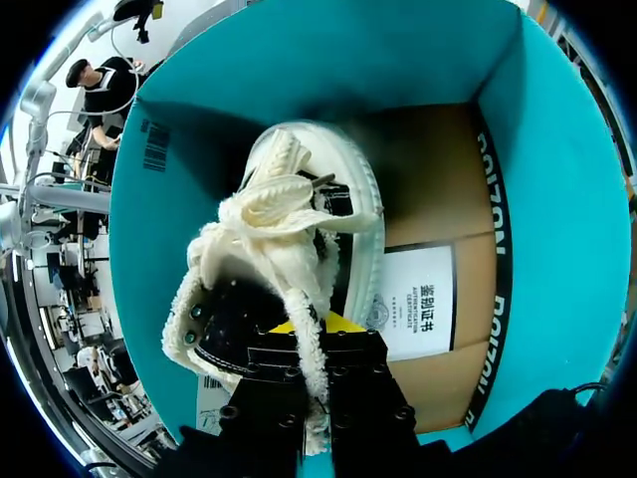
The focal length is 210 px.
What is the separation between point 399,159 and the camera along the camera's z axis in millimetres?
179

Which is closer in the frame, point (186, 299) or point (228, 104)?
point (186, 299)

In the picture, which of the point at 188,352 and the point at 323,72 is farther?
the point at 323,72

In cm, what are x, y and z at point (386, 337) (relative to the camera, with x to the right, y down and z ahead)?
(6.5, 9.7, 18.1)

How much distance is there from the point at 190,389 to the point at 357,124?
0.280 metres

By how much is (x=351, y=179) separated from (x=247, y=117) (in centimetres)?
12.5

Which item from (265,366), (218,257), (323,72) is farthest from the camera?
(323,72)

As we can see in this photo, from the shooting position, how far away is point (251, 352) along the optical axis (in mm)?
75

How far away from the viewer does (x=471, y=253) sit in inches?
6.23

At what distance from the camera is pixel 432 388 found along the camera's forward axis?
0.519ft

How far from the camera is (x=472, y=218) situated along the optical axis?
0.158m

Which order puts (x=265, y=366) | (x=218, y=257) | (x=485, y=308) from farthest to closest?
(x=485, y=308) → (x=218, y=257) → (x=265, y=366)

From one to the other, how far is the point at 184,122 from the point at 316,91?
118 mm

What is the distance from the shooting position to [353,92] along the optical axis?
150mm

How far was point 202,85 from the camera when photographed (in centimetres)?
10.7

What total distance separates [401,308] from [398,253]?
0.171ft

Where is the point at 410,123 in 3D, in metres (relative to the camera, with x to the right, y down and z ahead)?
(0.090, -0.112, 0.173)

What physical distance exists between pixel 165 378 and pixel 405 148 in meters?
0.277

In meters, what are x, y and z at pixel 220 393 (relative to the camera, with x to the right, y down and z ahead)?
(-0.086, 0.136, 0.129)

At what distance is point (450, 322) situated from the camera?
6.38 inches

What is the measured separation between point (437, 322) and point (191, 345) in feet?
0.651

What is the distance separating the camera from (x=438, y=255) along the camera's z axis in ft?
0.555

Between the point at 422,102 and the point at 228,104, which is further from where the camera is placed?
the point at 422,102
